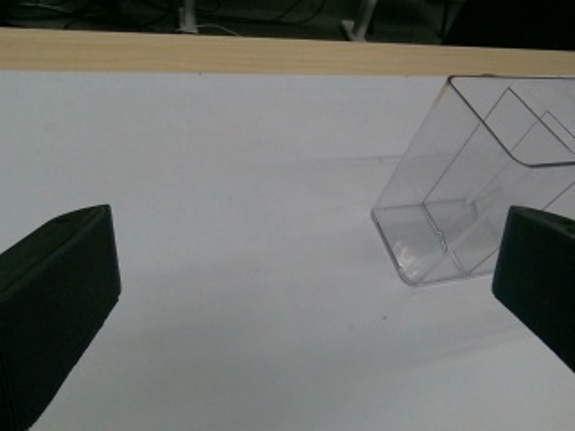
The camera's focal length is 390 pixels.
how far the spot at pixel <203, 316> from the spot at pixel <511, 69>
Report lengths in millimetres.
492 millimetres
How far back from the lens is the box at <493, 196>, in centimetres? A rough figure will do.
17 centimetres
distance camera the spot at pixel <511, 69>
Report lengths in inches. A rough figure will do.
19 inches
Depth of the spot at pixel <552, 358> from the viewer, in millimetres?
219 millimetres
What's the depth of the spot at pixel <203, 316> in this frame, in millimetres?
195 millimetres
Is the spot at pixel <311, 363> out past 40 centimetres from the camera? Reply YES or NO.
NO
